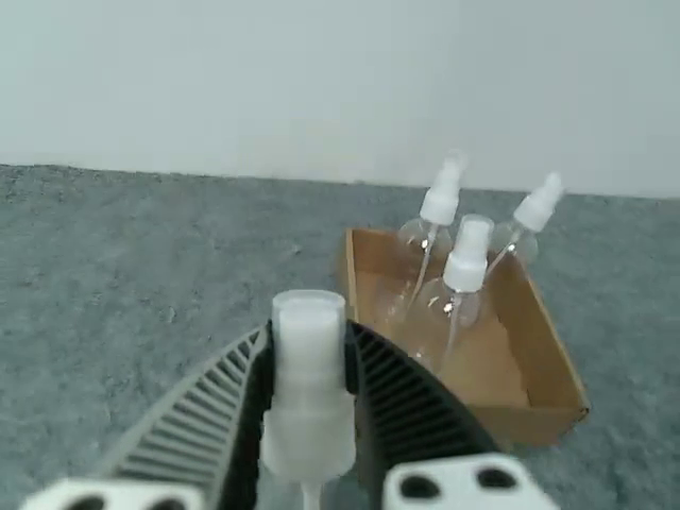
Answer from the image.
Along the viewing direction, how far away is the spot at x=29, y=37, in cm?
38.3
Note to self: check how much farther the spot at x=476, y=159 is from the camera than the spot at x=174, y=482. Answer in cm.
48.9
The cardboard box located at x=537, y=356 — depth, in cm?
36.5
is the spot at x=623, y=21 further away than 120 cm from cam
No.
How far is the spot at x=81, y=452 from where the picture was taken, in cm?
28.1
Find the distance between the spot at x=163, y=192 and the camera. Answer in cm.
46.6
